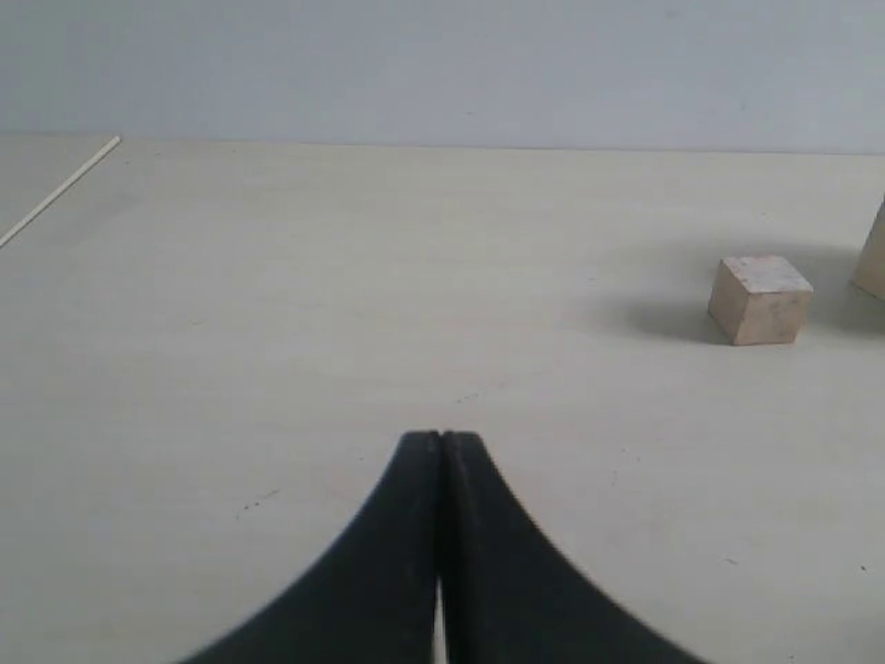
[request] If something struck the tiny pale wood cube at <761, 298> on its right as seen in the photo, would the tiny pale wood cube at <761, 298> move toward the middle or the edge of the frame?
[reply] the middle
[request] Bucketing x into two bins where bin 0 is the right half, which does the large pale wood cube at <867, 277> fall in, column 0 or column 1?
[reply] column 0
[request] Should someone who says the tiny pale wood cube at <761, 298> appears left of the gripper in the wrist camera view be corrected?
[reply] yes
[request] Which direction, right or left, do you sweep the large pale wood cube at <867, 277> to get it farther from the gripper, as the camera sees it?
[reply] right
